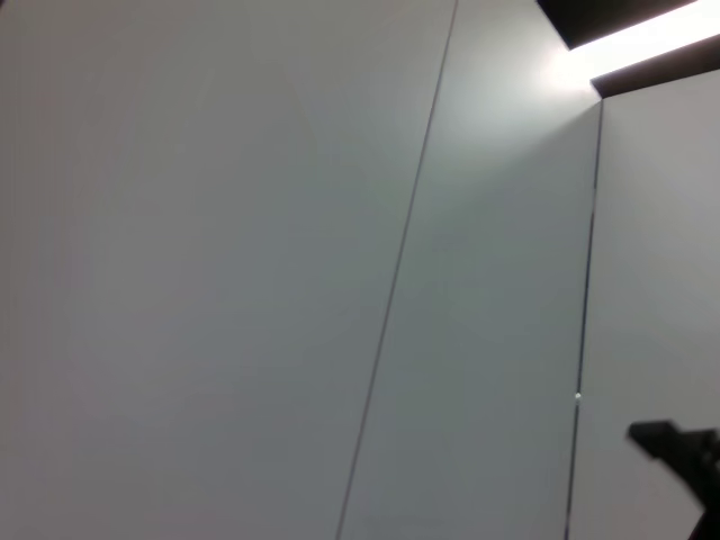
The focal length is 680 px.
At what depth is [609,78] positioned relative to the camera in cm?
348.6

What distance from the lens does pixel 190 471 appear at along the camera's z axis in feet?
1.572

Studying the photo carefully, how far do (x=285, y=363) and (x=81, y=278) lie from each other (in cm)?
18.0

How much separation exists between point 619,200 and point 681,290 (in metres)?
0.209

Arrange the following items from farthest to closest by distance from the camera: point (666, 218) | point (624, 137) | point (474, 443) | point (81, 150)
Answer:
point (624, 137) > point (666, 218) > point (474, 443) > point (81, 150)

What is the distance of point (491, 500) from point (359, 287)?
0.979ft

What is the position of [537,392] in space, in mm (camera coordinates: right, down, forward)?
(232, 150, 866)

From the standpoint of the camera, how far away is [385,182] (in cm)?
69.3

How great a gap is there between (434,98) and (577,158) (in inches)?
15.17

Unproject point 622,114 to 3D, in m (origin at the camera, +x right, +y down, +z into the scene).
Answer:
(0.457, -0.270, 1.172)

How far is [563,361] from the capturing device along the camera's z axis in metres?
0.932

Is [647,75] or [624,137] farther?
[647,75]

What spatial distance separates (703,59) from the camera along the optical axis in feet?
10.354

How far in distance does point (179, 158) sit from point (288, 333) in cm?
16.4

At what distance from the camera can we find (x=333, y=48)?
66.2cm

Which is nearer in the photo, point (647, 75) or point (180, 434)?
point (180, 434)

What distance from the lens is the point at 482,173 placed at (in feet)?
2.763

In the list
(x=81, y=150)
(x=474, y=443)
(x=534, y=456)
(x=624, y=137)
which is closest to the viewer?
(x=81, y=150)

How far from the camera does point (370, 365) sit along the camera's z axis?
63.7 cm

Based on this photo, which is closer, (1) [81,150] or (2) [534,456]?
(1) [81,150]

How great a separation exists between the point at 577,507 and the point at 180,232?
647 millimetres

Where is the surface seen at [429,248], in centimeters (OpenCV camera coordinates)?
(8.2, -2.7, 73.5)

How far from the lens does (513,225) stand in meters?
0.884
